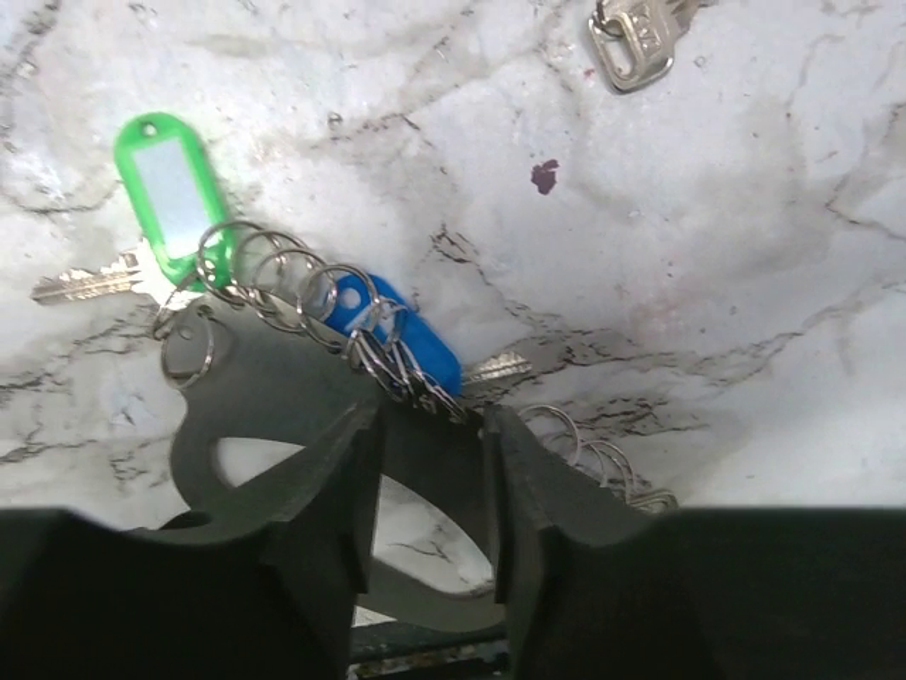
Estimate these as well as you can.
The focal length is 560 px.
Question: If this photo were flipped left-to-right, would the blue key at column 406, row 336 be to the right or left of the green key at column 167, row 191?
Answer: left

Question: If the blue key at column 406, row 336 were moved slightly rightward in the frame, would it get farther from the green key at column 167, row 191 in the image?
Answer: yes

Question: Scanning the photo from top to bottom, which of the green key at column 167, row 191 or the blue key at column 406, row 336 would you reach last?
Answer: the blue key

